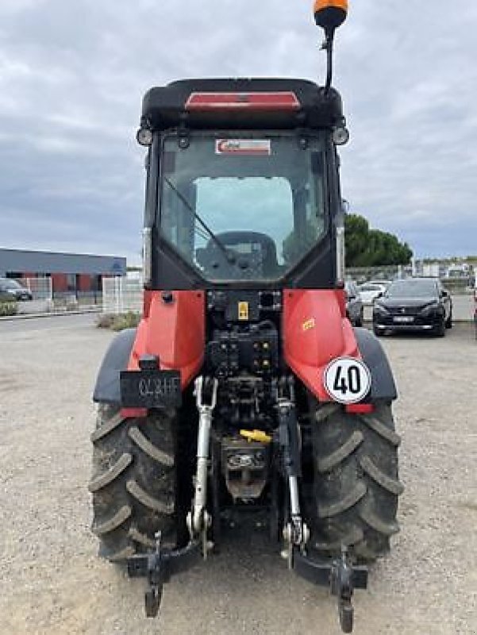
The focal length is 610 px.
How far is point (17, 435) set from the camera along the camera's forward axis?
22.0ft

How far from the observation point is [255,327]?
3562 millimetres

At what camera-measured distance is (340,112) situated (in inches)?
139

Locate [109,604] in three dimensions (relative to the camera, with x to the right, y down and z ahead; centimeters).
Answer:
(-68, 151, 322)

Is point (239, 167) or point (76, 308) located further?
point (76, 308)

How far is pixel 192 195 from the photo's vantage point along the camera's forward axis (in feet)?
12.2

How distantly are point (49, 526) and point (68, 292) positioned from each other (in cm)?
4687

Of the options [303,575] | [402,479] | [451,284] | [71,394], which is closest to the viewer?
[303,575]

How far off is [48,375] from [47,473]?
6010 mm

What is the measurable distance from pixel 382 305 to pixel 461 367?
592 cm

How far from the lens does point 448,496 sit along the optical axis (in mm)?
4660

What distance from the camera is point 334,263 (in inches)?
140

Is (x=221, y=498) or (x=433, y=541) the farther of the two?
(x=433, y=541)

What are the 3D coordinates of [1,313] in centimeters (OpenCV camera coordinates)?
(-1179, -18, 3058)

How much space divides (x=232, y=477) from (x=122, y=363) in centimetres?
91

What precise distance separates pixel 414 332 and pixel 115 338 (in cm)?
1460

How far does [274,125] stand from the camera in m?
3.60

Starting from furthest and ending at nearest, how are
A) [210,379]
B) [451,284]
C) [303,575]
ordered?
[451,284]
[210,379]
[303,575]

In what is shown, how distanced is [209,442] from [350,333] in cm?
98

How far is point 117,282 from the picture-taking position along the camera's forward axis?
77.9 feet

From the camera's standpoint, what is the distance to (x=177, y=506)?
10.2 ft

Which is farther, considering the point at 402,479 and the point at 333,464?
the point at 402,479

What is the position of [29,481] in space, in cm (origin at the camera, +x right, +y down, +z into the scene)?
(-175, 138, 516)
